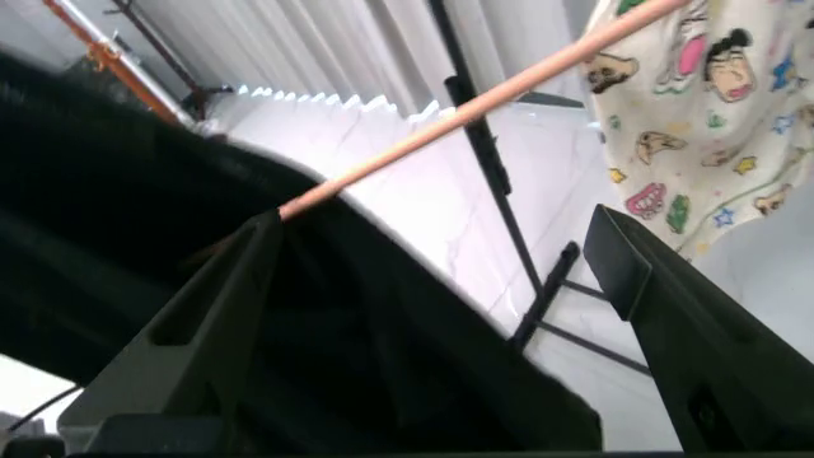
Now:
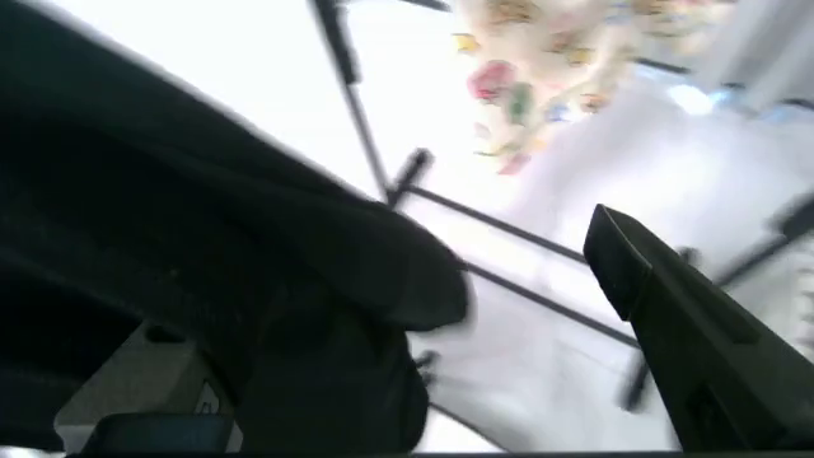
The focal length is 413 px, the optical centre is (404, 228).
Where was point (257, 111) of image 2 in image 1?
[413, 216]
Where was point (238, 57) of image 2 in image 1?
[396, 171]
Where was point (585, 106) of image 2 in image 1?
[757, 208]
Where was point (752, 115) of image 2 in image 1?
out of view
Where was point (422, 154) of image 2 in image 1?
[573, 247]
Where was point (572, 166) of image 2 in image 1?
[756, 252]
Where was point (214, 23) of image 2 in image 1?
[375, 145]
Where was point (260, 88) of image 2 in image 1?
[415, 196]
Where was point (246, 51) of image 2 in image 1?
[402, 165]
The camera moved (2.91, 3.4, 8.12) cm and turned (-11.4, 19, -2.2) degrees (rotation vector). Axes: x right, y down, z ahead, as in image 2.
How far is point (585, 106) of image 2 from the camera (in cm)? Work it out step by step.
Same point in image 1: (757, 208)
Lens distortion: too large to triangulate
Depth by eye ≈ 50.6 cm
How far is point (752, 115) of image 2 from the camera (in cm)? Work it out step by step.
Same point in image 1: out of view, so can't triangulate
Depth by eye ≈ 108.7 cm
